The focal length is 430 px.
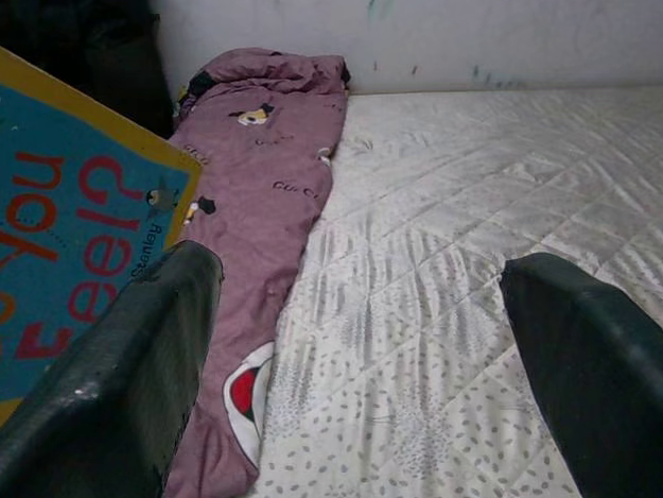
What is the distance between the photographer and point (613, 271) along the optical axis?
637 millimetres

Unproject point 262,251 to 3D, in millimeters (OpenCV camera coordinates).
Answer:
(-110, 3, 690)

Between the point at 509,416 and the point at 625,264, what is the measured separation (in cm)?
34.8

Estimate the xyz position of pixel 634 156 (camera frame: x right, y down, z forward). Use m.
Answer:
(0.657, -0.200, 0.923)

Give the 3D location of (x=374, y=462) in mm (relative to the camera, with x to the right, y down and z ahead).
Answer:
(45, 218, 438)

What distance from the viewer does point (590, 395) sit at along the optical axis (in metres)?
0.071

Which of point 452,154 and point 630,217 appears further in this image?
point 452,154

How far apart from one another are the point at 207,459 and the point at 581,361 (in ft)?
1.386

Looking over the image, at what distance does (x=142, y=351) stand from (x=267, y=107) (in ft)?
4.100

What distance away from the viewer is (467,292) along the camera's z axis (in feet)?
2.055

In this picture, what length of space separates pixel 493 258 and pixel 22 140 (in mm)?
636

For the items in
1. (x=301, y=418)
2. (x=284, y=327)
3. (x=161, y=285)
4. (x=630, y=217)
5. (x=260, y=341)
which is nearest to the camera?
(x=161, y=285)

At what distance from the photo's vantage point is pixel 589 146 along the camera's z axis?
97.9cm

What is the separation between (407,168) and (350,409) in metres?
0.606

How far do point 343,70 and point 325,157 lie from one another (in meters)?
0.464

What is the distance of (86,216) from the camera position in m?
0.220

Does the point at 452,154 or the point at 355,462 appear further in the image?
the point at 452,154

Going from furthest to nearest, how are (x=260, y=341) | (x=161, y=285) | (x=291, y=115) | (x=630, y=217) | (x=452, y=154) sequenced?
1. (x=291, y=115)
2. (x=452, y=154)
3. (x=630, y=217)
4. (x=260, y=341)
5. (x=161, y=285)

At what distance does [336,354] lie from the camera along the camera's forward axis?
55.4 cm

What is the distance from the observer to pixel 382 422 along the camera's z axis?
18.66 inches

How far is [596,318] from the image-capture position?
69mm

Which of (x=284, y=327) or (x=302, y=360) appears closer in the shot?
(x=302, y=360)

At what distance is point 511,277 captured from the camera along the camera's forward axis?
9.7cm
